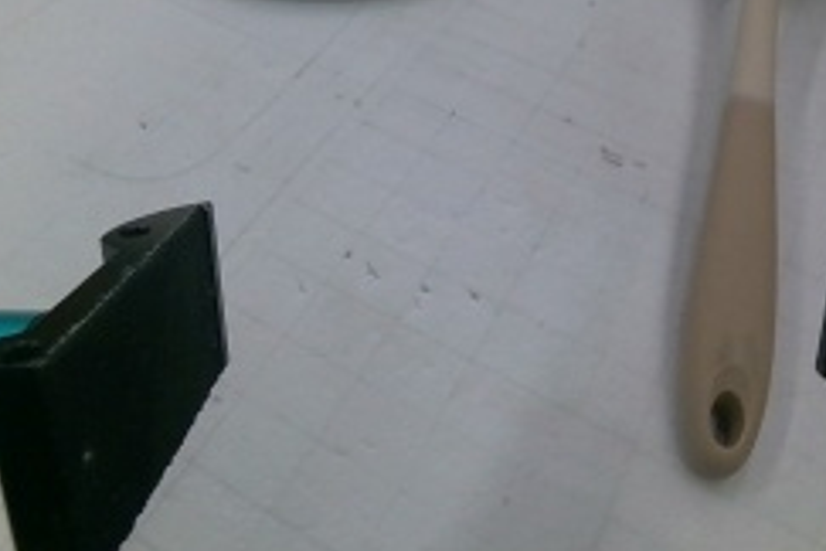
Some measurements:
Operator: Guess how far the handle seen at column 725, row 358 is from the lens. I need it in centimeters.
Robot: 19.3
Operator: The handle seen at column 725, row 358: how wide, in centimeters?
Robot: 2.1
